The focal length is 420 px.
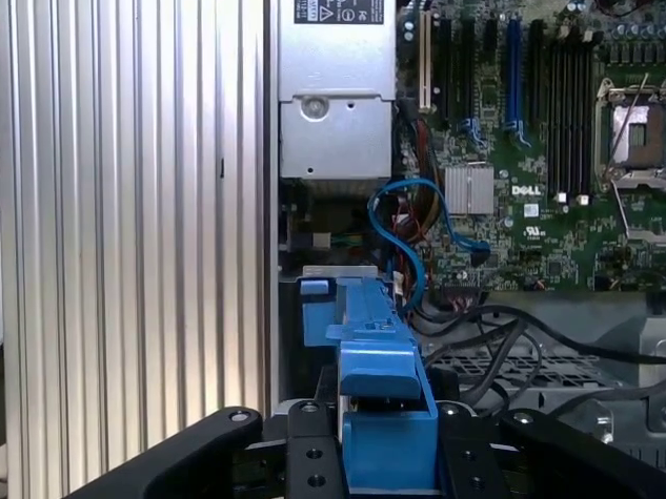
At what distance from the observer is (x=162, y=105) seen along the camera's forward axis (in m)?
0.393

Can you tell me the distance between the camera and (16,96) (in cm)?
39.3

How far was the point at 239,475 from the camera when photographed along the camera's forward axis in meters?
0.101

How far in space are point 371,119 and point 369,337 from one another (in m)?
0.152

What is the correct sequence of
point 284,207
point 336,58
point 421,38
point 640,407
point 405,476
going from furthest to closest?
point 421,38
point 640,407
point 284,207
point 336,58
point 405,476

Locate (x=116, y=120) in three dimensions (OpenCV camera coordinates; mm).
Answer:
(-205, -122, 392)

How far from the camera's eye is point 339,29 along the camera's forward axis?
0.231 m

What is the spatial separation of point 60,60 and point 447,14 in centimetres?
36.2

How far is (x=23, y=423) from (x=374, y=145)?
1.409 feet

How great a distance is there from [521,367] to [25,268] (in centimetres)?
46.7

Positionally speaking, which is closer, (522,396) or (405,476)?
(405,476)

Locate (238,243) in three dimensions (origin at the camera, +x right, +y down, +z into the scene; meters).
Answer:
(-0.090, -0.006, 0.398)

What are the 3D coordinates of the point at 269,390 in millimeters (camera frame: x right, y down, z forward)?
(-37, 82, 241)

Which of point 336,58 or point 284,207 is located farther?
point 284,207

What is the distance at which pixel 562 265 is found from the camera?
1.257ft

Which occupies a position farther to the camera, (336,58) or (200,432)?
(336,58)

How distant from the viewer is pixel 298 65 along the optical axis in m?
0.231

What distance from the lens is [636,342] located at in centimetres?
30.6

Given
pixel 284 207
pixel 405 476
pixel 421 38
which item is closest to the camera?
pixel 405 476

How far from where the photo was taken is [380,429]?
3.86 inches

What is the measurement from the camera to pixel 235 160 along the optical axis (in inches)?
15.63

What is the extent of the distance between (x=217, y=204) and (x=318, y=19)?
214 mm

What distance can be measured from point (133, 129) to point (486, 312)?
1.227 ft
